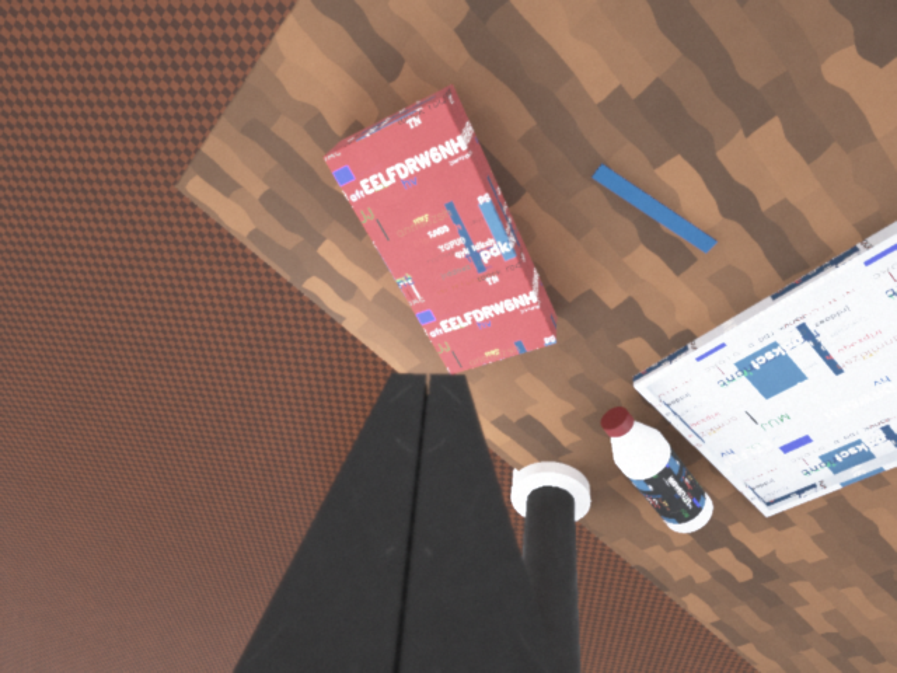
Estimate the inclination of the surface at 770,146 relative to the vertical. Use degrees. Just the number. 90
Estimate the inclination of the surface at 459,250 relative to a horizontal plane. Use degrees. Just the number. 0
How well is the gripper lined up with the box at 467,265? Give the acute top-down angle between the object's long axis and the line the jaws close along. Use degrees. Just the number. 64
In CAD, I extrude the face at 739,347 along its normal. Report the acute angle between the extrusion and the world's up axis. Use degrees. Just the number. 0
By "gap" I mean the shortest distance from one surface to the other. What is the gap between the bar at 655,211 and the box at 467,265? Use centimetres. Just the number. 7.3
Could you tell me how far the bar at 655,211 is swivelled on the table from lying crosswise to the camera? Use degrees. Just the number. 30
